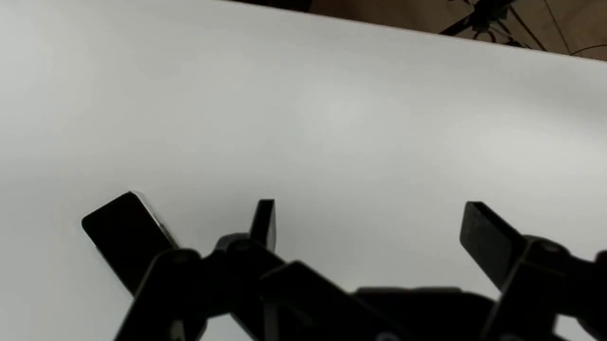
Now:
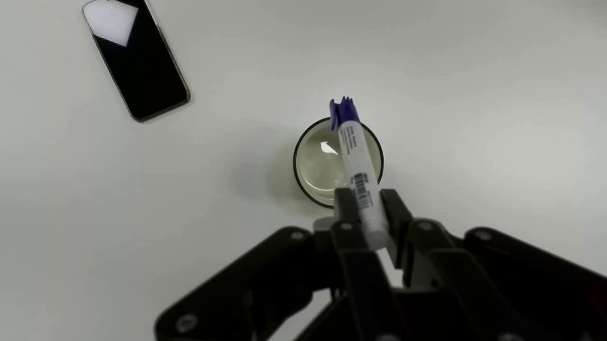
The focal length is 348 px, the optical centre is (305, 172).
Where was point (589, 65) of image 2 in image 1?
[589, 182]
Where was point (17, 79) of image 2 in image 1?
[31, 298]
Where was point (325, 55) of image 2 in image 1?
[333, 219]
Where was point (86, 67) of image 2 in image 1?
[98, 274]
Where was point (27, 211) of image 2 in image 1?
out of view
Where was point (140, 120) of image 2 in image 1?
hidden
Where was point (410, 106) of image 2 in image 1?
[421, 252]
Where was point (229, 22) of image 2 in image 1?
[235, 204]
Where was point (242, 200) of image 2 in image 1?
out of view
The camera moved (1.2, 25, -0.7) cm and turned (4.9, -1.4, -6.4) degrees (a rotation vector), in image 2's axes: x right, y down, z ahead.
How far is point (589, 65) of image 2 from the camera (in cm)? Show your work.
In image 1: (589, 182)
Lens distortion: small
With the camera's turn undone = (589, 182) rotated by (-4.9, 1.4, 6.4) degrees = (602, 246)
Disparity in y = 246 − 65 = 181 px
Pixels from centre = 246 − 172 = 74 px
Depth = (focal length × move down − pixels from centre × move ahead) / disparity = (348 × 25 − 74 × (-0.7)) / 181 = (8700 − (-51.8)) / 181 = 8751.8 / 181 = 48.4 cm
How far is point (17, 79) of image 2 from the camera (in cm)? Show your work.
In image 1: (31, 298)
Lens distortion: small
With the camera's turn undone = (31, 298) rotated by (-4.9, 1.4, 6.4) degrees = (22, 298)
Disparity in y = 298 − 79 = 219 px
Pixels from centre = 298 − 172 = 126 px
Depth = (focal length × move down − pixels from centre × move ahead) / disparity = (348 × 25 − 126 × (-0.7)) / 219 = (8700 − (-88.2)) / 219 = 8788.2 / 219 = 40.1 cm
